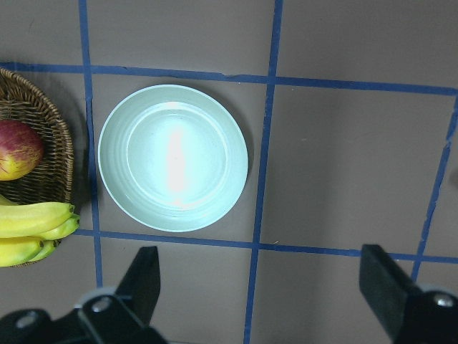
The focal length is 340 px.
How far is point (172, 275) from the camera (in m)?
0.51
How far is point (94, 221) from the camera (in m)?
0.49
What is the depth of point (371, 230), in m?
0.48
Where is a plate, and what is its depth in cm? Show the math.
Pixel: (173, 158)
Edges: (99, 163), (247, 153)
Size in the image = sqrt((247 - 99)**2 + (163 - 153)**2) = 148 px
True size ~ 19.5 cm
Depth = focal length * true size / size in the image = 340 * 19.5 / 148 = 44.8 cm
